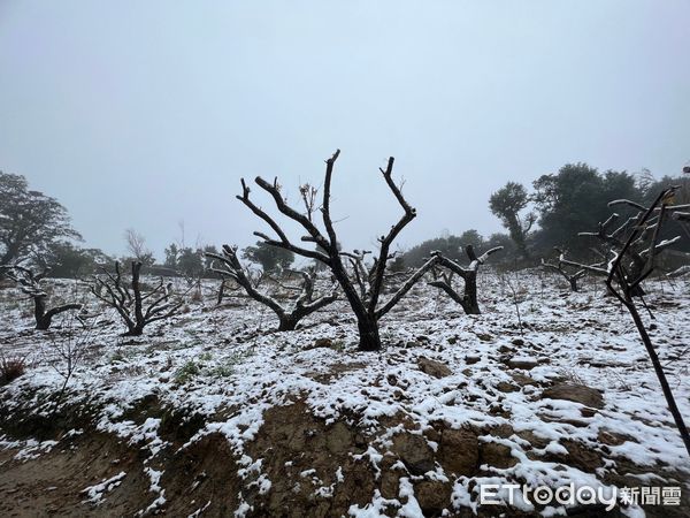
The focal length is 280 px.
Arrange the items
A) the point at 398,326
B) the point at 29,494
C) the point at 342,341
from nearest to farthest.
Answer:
the point at 29,494
the point at 342,341
the point at 398,326

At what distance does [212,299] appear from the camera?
17.0 meters

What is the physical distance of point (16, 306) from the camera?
15.0m

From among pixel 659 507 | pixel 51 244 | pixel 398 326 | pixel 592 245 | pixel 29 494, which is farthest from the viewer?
pixel 51 244

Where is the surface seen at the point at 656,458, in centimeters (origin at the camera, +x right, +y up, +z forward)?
(249, -160, 225)

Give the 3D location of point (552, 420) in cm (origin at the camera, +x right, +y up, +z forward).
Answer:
(205, -160, 277)

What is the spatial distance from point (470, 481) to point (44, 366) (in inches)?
372

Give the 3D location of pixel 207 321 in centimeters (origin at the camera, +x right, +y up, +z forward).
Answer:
(-547, -250, 1117)

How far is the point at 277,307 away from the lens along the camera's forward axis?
8047 mm

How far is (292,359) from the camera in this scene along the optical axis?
197 inches

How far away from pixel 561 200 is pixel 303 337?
77.7 feet

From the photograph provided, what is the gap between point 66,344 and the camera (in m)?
8.77

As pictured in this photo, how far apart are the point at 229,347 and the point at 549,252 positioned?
77.5ft

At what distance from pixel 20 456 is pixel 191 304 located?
477 inches

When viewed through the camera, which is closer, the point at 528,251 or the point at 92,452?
the point at 92,452

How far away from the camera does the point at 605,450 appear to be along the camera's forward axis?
2359 millimetres

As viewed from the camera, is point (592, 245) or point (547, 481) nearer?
point (547, 481)

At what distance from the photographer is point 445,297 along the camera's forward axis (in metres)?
13.6

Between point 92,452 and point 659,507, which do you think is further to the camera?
point 92,452

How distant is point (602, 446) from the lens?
240 cm

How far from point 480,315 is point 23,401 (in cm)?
993

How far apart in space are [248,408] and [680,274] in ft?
50.6

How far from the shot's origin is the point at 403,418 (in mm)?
3027
